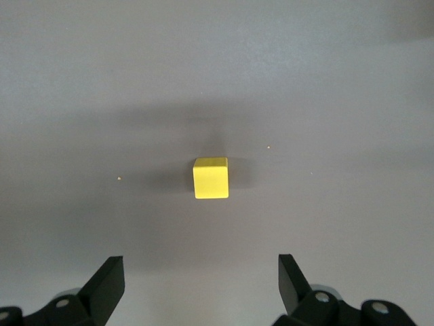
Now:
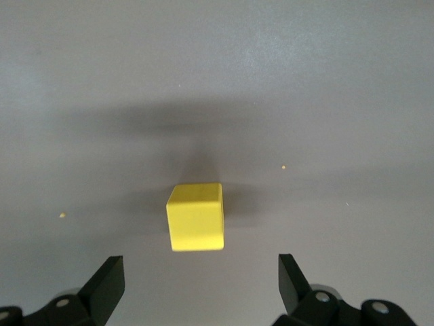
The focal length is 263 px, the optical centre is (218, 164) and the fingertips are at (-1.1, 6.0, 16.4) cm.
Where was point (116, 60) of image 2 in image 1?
[159, 75]
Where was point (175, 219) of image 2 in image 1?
[197, 177]
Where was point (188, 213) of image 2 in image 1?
[206, 173]
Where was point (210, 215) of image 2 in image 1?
[220, 175]
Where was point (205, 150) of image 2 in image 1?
[216, 135]
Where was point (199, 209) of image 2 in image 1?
[213, 171]
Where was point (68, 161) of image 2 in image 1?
[123, 141]
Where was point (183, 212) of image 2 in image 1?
[203, 172]
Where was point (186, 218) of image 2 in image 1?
[204, 176]
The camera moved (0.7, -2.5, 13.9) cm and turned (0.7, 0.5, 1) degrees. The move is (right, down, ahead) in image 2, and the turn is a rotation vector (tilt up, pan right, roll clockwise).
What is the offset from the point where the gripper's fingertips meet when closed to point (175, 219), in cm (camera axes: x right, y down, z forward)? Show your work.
In image 1: (197, 177)
Lens distortion: small
With the camera's turn undone = (197, 177) rotated by (-0.7, -0.5, -1) degrees = (195, 181)
Disparity in y = 181 - 219 = -38 px
Pixels from centre = 181 - 164 = 17 px
Depth = (focal length · move down - pixels from centre · move ahead) / disparity = (263 · (-2.5) - 17 · 13.9) / (-38) = (-657.5 - 236.3) / (-38) = -893.8 / (-38) = 23.5 cm
Right of the camera = (x - centre x) · depth / focal length = (175 - 218) · 23.5 / 263 = -3.8 cm
Down from the camera = (y - centre y) · depth / focal length = (219 - 164) · 23.5 / 263 = 4.9 cm
From the fingertips = (right, down, depth) - fingertips = (-3.8, 4.9, 23.5) - (-1.1, 6.0, 16.4) = (-2.7, -1.1, 7.1) cm
Would the fingertips close on that exact spot? no
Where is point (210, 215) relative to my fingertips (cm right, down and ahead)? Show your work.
In image 1: (220, 175)
Lens distortion: small
With the camera's turn undone = (220, 175) rotated by (-0.7, -0.5, -1) degrees = (218, 178)
Disparity in y = 178 - 215 = -37 px
Pixels from centre = 178 - 164 = 14 px
Depth = (focal length · move down - pixels from centre · move ahead) / disparity = (263 · (-2.5) - 14 · 13.9) / (-37) = (-657.5 - 194.6) / (-37) = -852.1 / (-37) = 23.0 cm
Right of the camera = (x - centre x) · depth / focal length = (210 - 218) · 23.0 / 263 = -0.7 cm
Down from the camera = (y - centre y) · depth / focal length = (215 - 164) · 23.0 / 263 = 4.5 cm
From the fingertips = (right, down, depth) - fingertips = (-0.7, 4.5, 23.0) - (-1.1, 6.0, 16.4) = (0.4, -1.5, 6.6) cm
Would the fingertips close on that exact spot? no
